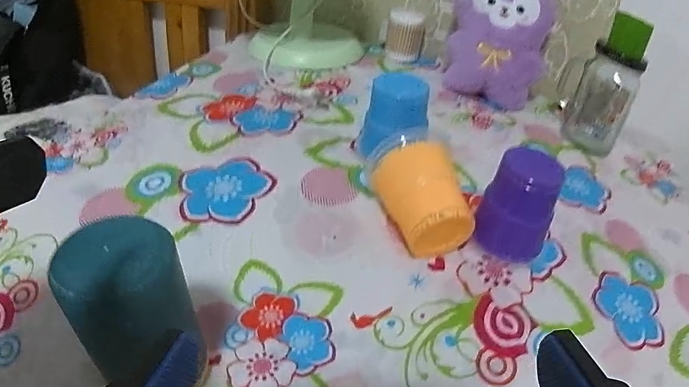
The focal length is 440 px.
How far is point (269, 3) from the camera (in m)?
0.700
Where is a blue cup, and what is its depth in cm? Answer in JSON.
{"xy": [116, 278], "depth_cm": 15.9}
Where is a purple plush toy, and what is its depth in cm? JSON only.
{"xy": [506, 6], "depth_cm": 51.1}
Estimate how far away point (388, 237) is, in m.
0.352
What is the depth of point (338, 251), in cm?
33.4
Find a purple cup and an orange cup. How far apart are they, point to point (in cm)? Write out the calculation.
Purple cup: at (518, 205), depth: about 31.7 cm
Orange cup: at (415, 186), depth: about 32.3 cm
Offset across the image: about 7.9 cm
Depth offset = 32.3 - 31.7 = 0.6 cm
Total distance = sqrt(offset across the image^2 + depth offset^2) = sqrt(7.9^2 + 0.6^2) = 7.9 cm
